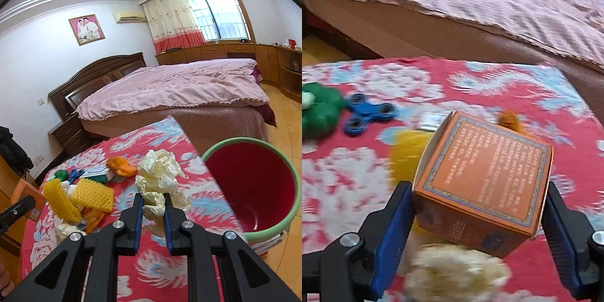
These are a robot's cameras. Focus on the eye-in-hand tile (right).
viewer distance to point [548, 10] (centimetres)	85.3
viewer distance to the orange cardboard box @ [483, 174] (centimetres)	10.2
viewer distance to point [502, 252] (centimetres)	11.4
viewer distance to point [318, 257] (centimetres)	7.6
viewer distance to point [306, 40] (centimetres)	149.0
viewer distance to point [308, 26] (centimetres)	147.3
